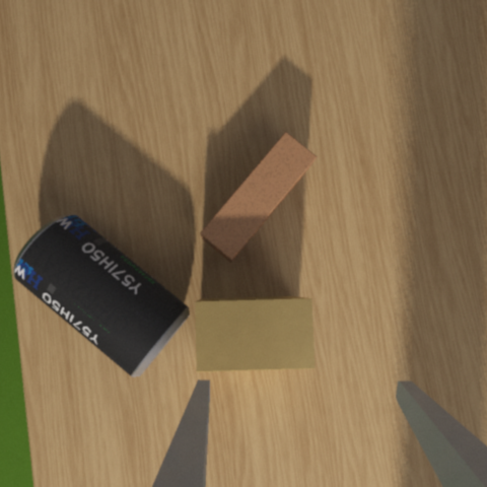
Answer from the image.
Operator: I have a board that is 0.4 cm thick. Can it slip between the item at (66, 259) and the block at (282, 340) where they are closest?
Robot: Yep
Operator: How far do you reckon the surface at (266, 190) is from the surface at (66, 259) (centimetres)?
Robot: About 15.4 cm
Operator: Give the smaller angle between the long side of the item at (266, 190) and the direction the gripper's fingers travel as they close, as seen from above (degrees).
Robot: About 51°
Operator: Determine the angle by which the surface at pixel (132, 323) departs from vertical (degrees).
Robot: About 85°
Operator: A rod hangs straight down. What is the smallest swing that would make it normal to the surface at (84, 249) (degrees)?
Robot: About 38°
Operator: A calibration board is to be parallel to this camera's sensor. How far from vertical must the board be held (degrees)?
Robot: About 84°
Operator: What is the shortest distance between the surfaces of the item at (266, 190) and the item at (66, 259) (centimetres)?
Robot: About 4.8 cm
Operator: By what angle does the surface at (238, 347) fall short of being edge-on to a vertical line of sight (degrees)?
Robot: About 90°
